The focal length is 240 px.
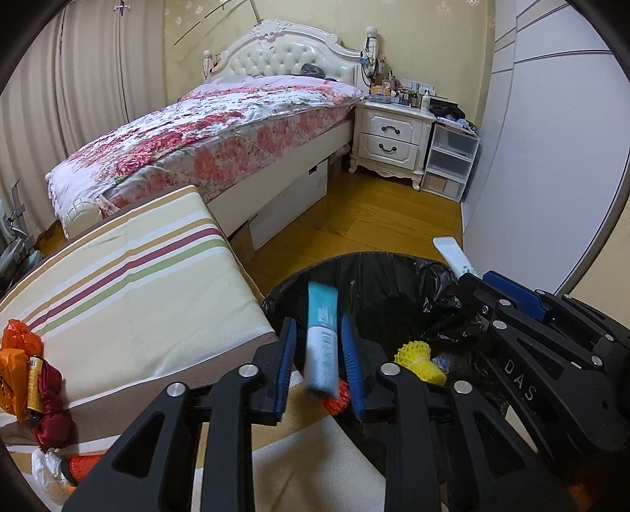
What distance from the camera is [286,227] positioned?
1.217 metres

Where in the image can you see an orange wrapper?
(18, 366)

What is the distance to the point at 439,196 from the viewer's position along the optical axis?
4.984 feet

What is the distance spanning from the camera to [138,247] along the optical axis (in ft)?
0.632

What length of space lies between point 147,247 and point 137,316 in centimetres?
8.3

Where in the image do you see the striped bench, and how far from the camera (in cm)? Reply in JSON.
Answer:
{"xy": [158, 299], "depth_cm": 15.2}

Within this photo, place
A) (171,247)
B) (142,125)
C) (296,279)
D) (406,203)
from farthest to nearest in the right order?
(406,203) → (142,125) → (296,279) → (171,247)

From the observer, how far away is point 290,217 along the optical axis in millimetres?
1213

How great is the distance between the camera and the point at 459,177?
1.372 meters

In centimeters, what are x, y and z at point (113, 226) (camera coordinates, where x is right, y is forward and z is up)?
(-26.1, 22.4, 4.9)

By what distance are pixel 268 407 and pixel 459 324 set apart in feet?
0.876

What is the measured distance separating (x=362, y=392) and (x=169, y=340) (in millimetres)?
128

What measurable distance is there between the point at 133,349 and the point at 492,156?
4.559 feet

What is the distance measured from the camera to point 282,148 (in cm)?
88.1

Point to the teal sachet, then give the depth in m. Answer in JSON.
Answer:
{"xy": [323, 347], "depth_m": 0.112}

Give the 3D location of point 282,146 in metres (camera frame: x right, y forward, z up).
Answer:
(-0.142, 0.874, 0.472)

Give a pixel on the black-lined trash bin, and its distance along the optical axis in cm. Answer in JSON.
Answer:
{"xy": [398, 272], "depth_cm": 29.0}

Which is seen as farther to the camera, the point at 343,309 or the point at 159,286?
the point at 343,309

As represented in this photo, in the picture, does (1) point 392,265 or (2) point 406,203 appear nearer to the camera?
(1) point 392,265

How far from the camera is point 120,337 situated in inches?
4.98

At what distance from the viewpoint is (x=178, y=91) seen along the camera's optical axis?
206.4 centimetres
